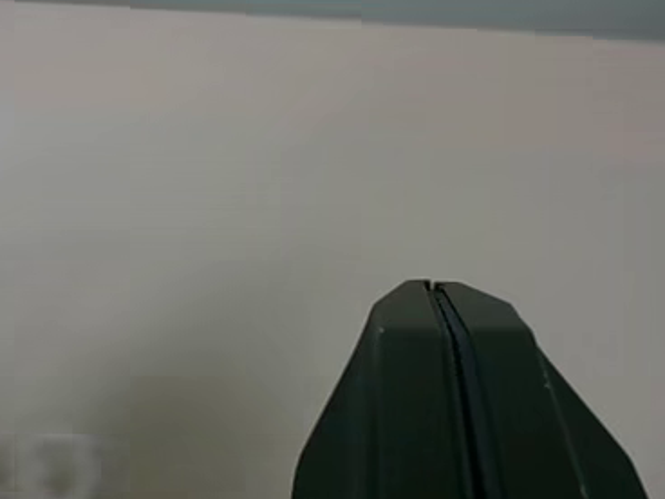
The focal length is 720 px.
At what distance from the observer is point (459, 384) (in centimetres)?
7.0

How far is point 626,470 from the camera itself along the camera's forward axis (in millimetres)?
65

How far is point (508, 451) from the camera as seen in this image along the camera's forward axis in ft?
0.205

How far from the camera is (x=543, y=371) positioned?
71 mm

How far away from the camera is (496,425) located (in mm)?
64

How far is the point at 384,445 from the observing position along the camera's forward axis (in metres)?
0.062

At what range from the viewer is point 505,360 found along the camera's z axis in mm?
71

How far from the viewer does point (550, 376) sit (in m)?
0.071
